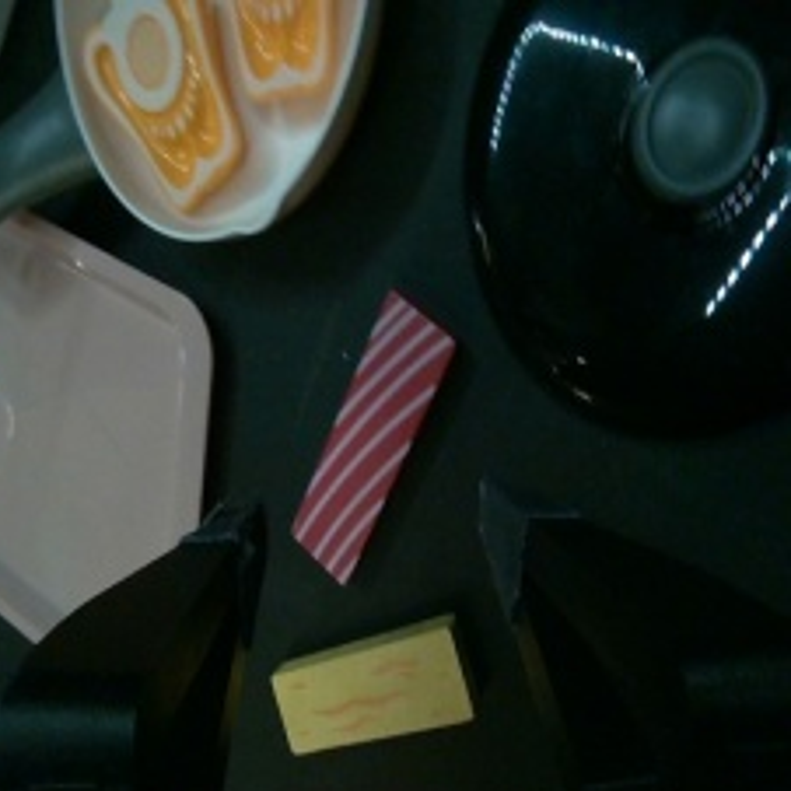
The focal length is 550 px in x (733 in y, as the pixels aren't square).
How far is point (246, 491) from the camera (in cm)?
21.0
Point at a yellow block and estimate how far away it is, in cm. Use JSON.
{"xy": [376, 687], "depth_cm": 18.5}
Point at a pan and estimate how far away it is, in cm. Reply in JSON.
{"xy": [211, 89], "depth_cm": 17.0}
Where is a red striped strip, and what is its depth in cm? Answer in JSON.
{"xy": [376, 428], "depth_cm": 17.4}
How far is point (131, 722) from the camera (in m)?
0.070
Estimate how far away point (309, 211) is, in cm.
18.6
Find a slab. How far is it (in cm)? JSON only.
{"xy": [36, 421], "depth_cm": 25.7}
